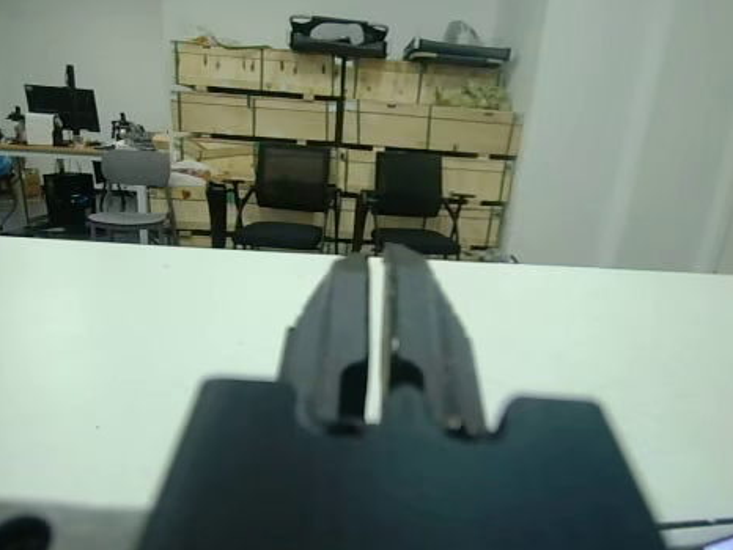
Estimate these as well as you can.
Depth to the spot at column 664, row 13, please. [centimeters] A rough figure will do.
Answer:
278 centimeters.
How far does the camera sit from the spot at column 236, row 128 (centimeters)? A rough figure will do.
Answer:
320 centimeters.
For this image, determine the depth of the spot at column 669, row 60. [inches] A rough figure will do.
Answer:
112 inches.
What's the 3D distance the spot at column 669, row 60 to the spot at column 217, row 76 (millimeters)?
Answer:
2820 millimeters.
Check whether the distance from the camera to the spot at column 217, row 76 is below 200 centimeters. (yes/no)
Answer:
No.
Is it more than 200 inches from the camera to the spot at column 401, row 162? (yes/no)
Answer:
No.
